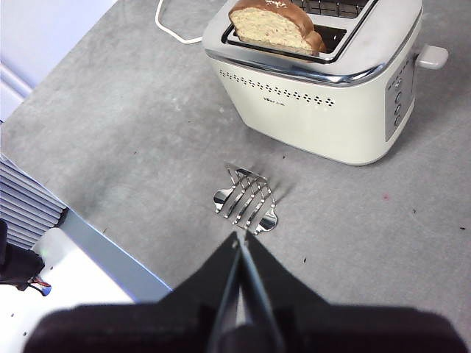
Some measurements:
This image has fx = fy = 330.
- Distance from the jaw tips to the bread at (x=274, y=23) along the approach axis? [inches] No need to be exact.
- 11 in in the pointing direction.
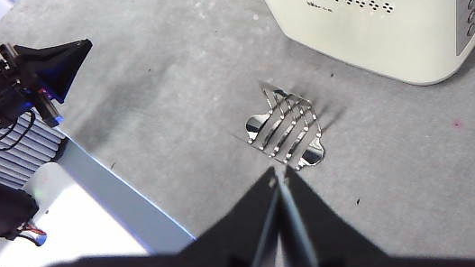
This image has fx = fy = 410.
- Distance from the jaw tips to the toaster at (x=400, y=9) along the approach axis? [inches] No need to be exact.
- 10 in in the pointing direction.
